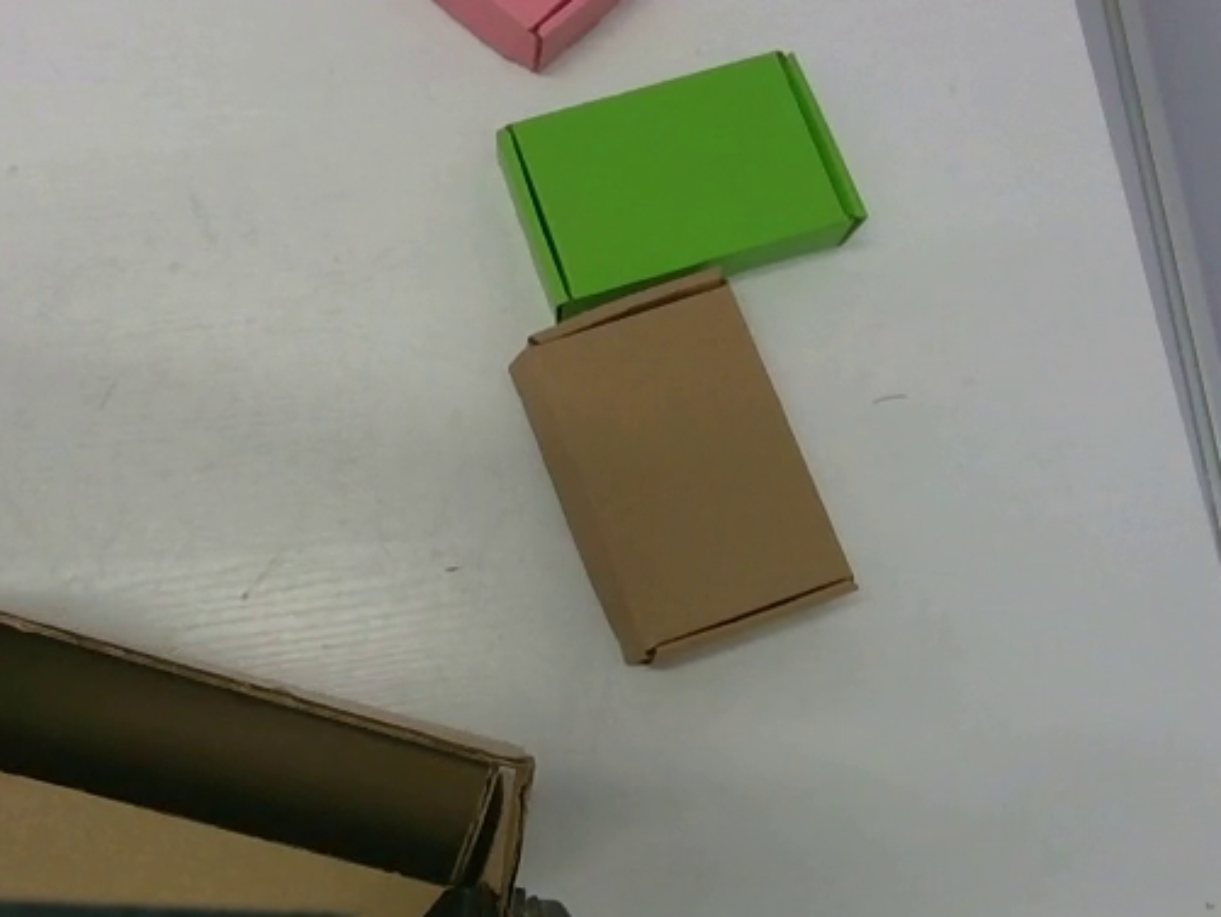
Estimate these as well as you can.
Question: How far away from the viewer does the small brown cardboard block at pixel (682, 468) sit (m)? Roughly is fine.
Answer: It's 0.35 m away.

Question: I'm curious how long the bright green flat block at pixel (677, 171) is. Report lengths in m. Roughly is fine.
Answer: It measures roughly 0.13 m.

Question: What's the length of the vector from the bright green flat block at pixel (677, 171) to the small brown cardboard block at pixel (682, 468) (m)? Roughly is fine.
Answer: Approximately 0.12 m.

